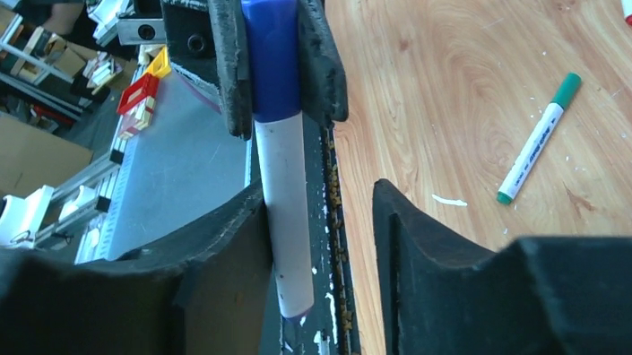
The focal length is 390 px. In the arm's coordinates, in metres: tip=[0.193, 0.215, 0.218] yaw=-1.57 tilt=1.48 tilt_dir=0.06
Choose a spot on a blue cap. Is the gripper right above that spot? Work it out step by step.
Blue cap: pixel (272, 59)
Going straight down, the gripper lands at: (480, 288)
Gap right in the picture ~ 0.030 m (as if seen from straight overhead; perspective puts the point's pixel left of the landing spot)
Gap up in the picture ~ -0.005 m (as if seen from straight overhead; perspective puts the point's pixel above the landing spot)
Picture right, in the arm's axes = (cos(yaw), sin(yaw)) = (cos(-1.57), sin(-1.57)) = (0.001, -1.000)
Picture up, in the arm's axes = (-sin(yaw), cos(yaw)) = (1.000, 0.001)
Move = gap right * picture right + gap up * picture up = 0.030 * (0.001, -1.000) + (-0.005) * (1.000, 0.001) = (-0.005, -0.030) m
New position = tip + move = (0.193, 0.215) + (-0.005, -0.030) = (0.188, 0.185) m
Distance to move = sqrt((-0.005)**2 + (-0.030)**2) = 0.030 m
Lined up (within 0.02 m)? 0.030 >= 0.02, so no
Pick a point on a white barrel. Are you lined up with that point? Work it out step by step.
White barrel: pixel (285, 221)
Going straight down, the gripper lands at: (480, 288)
Gap right in the picture ~ 0.006 m (as if seen from straight overhead; perspective puts the point's pixel left of the landing spot)
Gap up in the picture ~ -0.026 m (as if seen from straight overhead; perspective puts the point's pixel above the landing spot)
Picture right, in the arm's axes = (cos(yaw), sin(yaw)) = (cos(-1.57), sin(-1.57)) = (0.001, -1.000)
Picture up, in the arm's axes = (-sin(yaw), cos(yaw)) = (1.000, 0.001)
Move = gap right * picture right + gap up * picture up = 0.006 * (0.001, -1.000) + (-0.026) * (1.000, 0.001) = (-0.026, -0.006) m
New position = tip + move = (0.193, 0.215) + (-0.026, -0.006) = (0.167, 0.209) m
Distance to move = sqrt((-0.026)**2 + (-0.006)**2) = 0.027 m
Lined up (within 0.02 m)? 0.027 >= 0.02, so no
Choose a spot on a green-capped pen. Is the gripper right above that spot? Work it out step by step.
Green-capped pen: pixel (538, 139)
Going straight down, the gripper lands at: (480, 288)
Gap right in the picture ~ 0.071 m
Gap up in the picture ~ 0.103 m
Picture right, in the arm's axes = (cos(yaw), sin(yaw)) = (cos(-1.57), sin(-1.57)) = (0.001, -1.000)
Picture up, in the arm's axes = (-sin(yaw), cos(yaw)) = (1.000, 0.001)
Move = gap right * picture right + gap up * picture up = 0.071 * (0.001, -1.000) + 0.103 * (1.000, 0.001) = (0.103, -0.071) m
New position = tip + move = (0.193, 0.215) + (0.103, -0.071) = (0.296, 0.144) m
Distance to move = sqrt(0.103**2 + (-0.071)**2) = 0.125 m
Lined up (within 0.02 m)? 0.125 >= 0.02, so no
